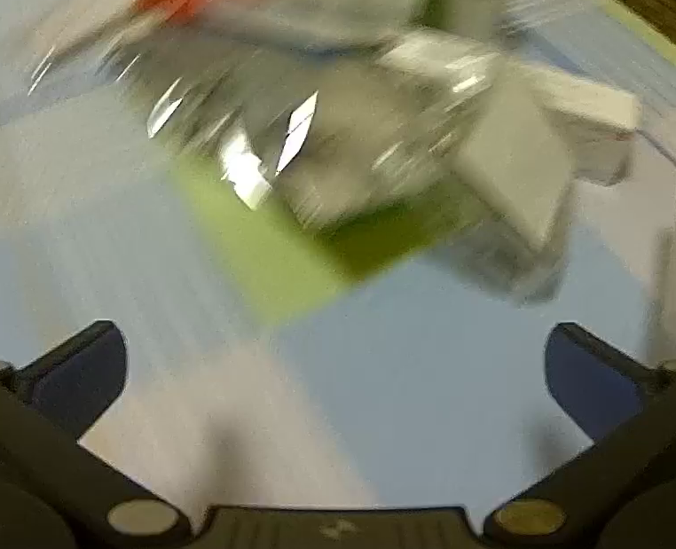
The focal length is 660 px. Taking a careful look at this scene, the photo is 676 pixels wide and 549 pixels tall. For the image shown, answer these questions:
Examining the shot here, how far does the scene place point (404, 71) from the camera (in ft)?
0.933

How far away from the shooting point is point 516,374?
0.807 feet

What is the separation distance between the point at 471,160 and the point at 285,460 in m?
0.123

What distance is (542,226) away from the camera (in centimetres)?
23.7

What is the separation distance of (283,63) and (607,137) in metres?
0.149

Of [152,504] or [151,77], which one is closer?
[152,504]

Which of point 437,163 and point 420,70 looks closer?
point 437,163

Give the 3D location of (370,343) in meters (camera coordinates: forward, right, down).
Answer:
(0.251, 0.012, 0.026)

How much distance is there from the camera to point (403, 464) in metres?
0.225

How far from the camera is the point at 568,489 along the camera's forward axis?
0.227ft

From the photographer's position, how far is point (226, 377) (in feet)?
0.786

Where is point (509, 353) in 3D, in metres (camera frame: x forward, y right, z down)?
(0.251, 0.066, 0.032)

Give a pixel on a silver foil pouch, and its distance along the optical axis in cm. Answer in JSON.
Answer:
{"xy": [253, 142], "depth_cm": 27.6}

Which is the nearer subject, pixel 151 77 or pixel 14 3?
pixel 151 77

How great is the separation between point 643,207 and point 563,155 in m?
0.073

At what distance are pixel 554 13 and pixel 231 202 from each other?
24.3 cm

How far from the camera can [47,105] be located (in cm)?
31.0

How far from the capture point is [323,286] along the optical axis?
26.4cm
